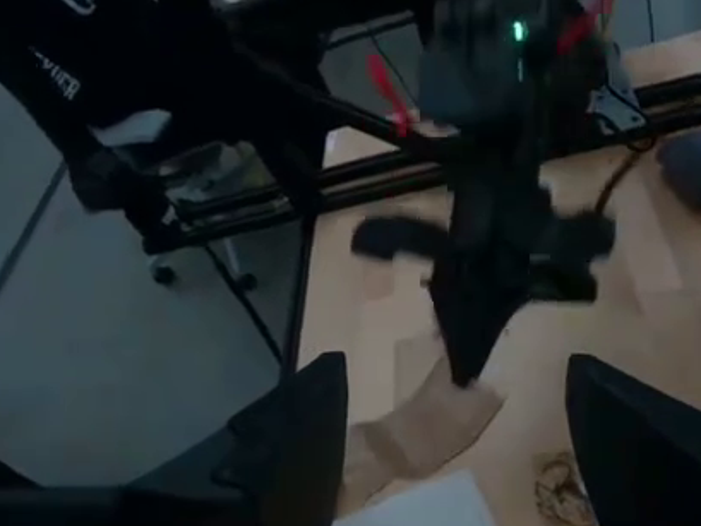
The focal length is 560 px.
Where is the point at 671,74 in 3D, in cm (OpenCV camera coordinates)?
(42.2, -24.9, 70.6)

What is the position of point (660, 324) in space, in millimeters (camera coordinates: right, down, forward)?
(299, 59, 511)

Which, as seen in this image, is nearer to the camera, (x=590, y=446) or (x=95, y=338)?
(x=590, y=446)

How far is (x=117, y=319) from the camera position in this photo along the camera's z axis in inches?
79.44

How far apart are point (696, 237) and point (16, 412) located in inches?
81.03

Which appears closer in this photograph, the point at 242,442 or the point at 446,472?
the point at 242,442

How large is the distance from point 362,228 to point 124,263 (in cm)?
207.0

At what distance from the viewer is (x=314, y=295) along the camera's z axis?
0.707 metres

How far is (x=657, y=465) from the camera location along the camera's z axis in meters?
0.067

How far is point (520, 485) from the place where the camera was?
470 millimetres

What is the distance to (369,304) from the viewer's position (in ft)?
2.176

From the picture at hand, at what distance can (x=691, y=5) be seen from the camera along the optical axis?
1966 mm

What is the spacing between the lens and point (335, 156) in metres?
0.866

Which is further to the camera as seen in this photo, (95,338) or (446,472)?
(95,338)

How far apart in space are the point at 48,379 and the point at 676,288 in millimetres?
1988

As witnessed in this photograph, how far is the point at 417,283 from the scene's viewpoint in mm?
656

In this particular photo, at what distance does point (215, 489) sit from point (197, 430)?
5.319 feet

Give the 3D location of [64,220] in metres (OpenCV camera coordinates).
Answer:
(-1.289, -0.191, 2.637)

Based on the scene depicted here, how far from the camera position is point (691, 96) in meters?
0.665

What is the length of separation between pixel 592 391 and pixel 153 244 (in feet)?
2.822

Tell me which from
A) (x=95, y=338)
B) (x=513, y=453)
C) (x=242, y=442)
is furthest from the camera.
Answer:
(x=95, y=338)

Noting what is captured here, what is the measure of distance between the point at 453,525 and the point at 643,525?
44.8cm

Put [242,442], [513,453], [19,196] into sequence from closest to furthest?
1. [242,442]
2. [513,453]
3. [19,196]
